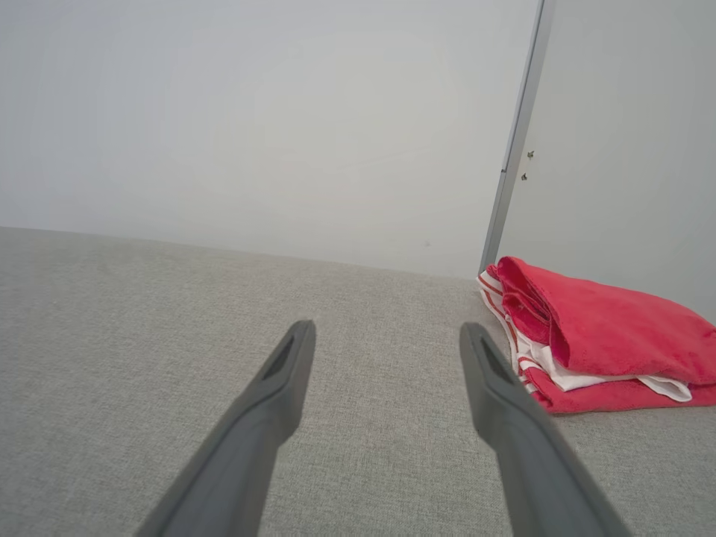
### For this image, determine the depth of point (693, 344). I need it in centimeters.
Roughly 26.9 cm.

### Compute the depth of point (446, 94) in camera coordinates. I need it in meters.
Roughly 0.525 m.

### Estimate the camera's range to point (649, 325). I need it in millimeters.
Roughly 278 mm.

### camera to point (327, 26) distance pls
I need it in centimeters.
Roughly 50.9 cm.

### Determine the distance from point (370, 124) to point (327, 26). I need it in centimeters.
Roughly 14.3 cm.

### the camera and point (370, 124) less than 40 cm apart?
No.

